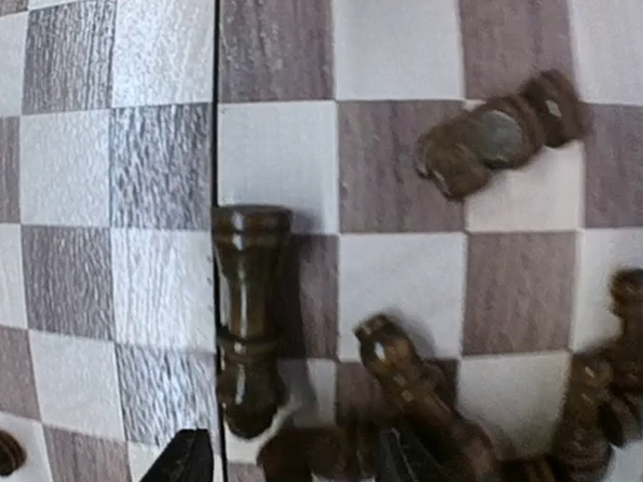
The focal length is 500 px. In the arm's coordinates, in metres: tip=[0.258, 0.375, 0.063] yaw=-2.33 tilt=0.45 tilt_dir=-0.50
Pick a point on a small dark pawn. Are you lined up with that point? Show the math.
Small dark pawn: at (0, 454)
Going straight down, the gripper lands at: (305, 410)
Offset right in the picture: about -0.094 m
Offset up in the picture: about -0.026 m
Picture right, in the arm's axes = (cos(yaw), sin(yaw)) = (cos(-2.33), sin(-2.33)) = (-0.688, -0.725)
Picture up, in the arm's axes = (-sin(yaw), cos(yaw)) = (0.725, -0.688)
Move = offset right * picture right + offset up * picture up = -0.094 * (-0.688, -0.725) + (-0.026) * (0.725, -0.688) = (0.046, 0.086) m
Target = tip + move = (0.258, 0.375) + (0.046, 0.086) = (0.304, 0.461) m
Length of the move = sqrt(0.046^2 + 0.086^2) = 0.098 m
Lined up (within 0.02 m)? 0.098 >= 0.02, so no
